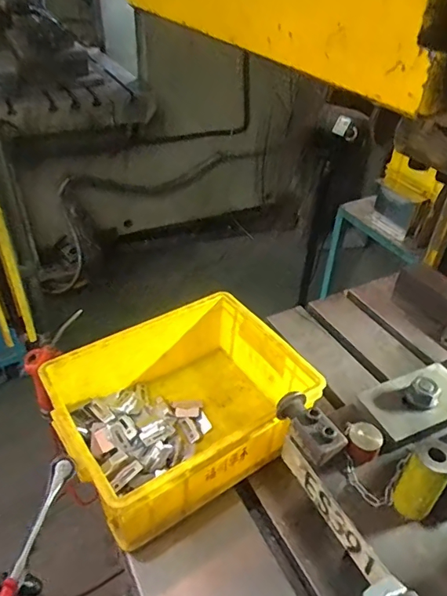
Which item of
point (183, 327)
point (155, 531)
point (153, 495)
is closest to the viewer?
point (153, 495)

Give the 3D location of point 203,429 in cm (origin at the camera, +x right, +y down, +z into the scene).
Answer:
(-3.2, 20.9, 73.6)

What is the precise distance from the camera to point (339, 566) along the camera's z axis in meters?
0.598

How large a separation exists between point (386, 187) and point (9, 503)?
69.50 inches

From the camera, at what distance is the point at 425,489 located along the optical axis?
1.542 feet

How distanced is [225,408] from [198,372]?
95 mm

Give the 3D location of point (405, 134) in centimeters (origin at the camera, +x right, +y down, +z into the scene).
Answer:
(14.4, -12.9, 36.5)

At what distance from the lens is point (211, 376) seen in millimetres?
827

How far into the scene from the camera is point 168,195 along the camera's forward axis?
286.4 cm

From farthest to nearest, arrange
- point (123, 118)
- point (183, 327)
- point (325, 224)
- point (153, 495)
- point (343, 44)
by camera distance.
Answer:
point (123, 118) > point (325, 224) > point (183, 327) > point (153, 495) > point (343, 44)

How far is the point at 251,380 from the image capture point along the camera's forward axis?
82.4cm

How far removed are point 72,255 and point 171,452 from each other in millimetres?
2133

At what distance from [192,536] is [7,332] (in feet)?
1.440

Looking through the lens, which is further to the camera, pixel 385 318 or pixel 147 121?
pixel 147 121

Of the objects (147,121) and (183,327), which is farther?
(147,121)

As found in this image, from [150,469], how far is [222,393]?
200mm

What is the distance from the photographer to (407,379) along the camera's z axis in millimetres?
635

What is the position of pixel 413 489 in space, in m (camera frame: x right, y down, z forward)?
(0.197, 0.199, 0.478)

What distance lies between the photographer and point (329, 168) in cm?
192.4

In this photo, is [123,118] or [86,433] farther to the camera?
[123,118]

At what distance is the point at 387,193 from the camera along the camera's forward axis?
1.512 metres

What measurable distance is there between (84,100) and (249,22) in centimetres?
220.5

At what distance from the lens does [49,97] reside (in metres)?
2.058
